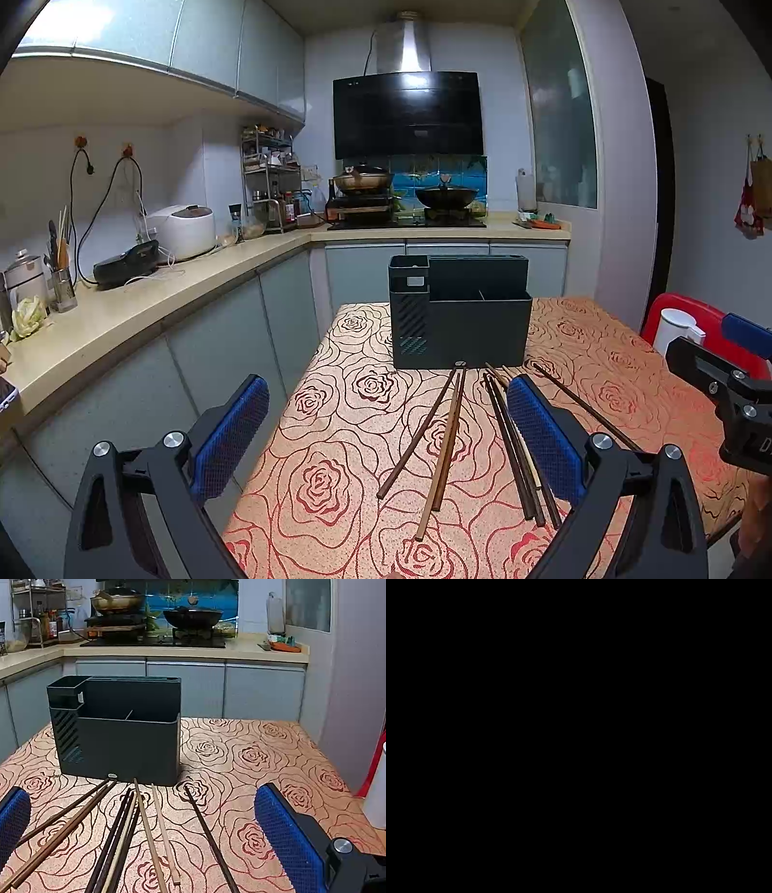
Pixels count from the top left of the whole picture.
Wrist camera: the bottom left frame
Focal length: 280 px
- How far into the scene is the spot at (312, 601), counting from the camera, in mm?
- Approx. 1101 mm.
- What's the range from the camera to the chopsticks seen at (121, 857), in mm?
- Approx. 306 mm.
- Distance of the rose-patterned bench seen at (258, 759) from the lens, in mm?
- Approx. 548 mm.
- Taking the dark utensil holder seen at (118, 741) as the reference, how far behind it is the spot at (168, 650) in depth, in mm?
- Approx. 787 mm.
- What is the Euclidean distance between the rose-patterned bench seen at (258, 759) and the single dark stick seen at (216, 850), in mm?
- Approx. 259 mm.
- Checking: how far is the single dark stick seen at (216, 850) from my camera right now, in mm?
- Approx. 329 mm.
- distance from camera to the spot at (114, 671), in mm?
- Approx. 1274 mm.
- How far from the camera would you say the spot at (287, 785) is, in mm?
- Approx. 463 mm.
